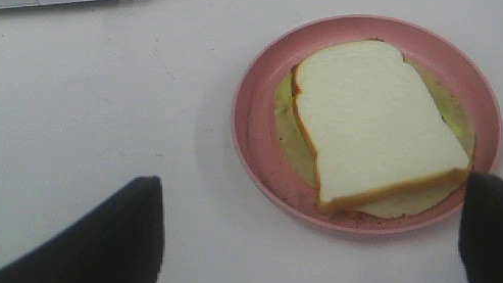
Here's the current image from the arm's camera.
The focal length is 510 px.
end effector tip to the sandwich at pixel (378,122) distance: 0.256m
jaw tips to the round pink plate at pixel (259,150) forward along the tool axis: 0.257m
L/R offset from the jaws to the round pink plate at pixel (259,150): 0.036m to the left
